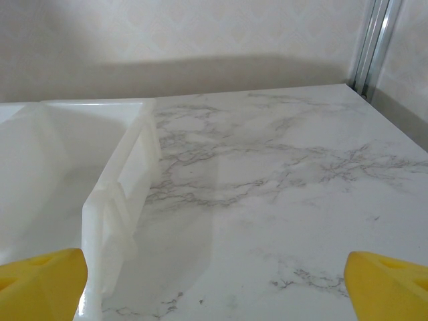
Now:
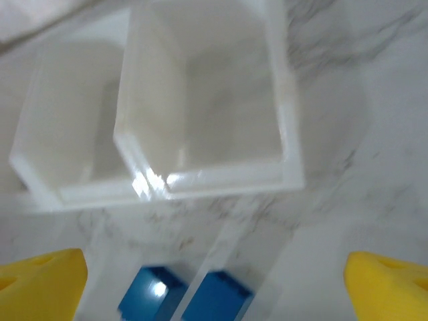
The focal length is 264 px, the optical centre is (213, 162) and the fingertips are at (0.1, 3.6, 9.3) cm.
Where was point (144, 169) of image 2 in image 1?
out of view
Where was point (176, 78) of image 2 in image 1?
[46, 178]
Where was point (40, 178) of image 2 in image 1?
out of view
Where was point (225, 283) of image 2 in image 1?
out of view
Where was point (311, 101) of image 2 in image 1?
[162, 231]
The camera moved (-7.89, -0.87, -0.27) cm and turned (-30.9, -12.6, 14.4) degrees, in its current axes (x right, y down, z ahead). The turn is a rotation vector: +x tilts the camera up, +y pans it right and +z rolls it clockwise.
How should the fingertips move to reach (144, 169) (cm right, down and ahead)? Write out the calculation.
Same point in image 1: out of view, so can't triangulate
Depth by eye ≈ 20.3 cm
Right of the camera = (x - centre x) × depth / focal length = (144 - 213) × 20.3 / 264 = -5.3 cm
Down from the camera = (y - centre y) × depth / focal length = (169 - 162) × 20.3 / 264 = 0.5 cm
From the fingertips = (right, down, depth) - fingertips = (-5.3, 0.5, 20.3) - (0.1, 3.6, 9.3) = (-5.4, -3.1, 11.0) cm
Between the fingers? no
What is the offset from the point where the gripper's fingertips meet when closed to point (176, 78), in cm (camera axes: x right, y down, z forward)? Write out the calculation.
Same point in image 1: (46, 178)
Lens distortion: small
With the camera's turn undone = (46, 178) rotated by (30.9, 12.6, -14.4) degrees = (101, 68)
Disparity in x = 101 - 176 = -75 px
Pixels from centre = 101 - 213 = -112 px
Depth = (focal length × move right - pixels from centre × move ahead) / disparity = (264 × (-7.89) - (-112) × (-0.27)) / (-75) = (-2082.96 - 30.24) / (-75) = -2113.2 / (-75) = 28.2 cm
Right of the camera = (x - centre x) × depth / focal length = (176 - 213) × 28.2 / 264 = -4.0 cm
Down from the camera = (y - centre y) × depth / focal length = (78 - 162) × 28.2 / 264 = -9.0 cm
From the fingertips = (right, down, depth) - fingertips = (-4.0, -9.0, 28.2) - (0.1, 3.6, 9.3) = (-4.1, -12.6, 18.9) cm
Between the fingers? no
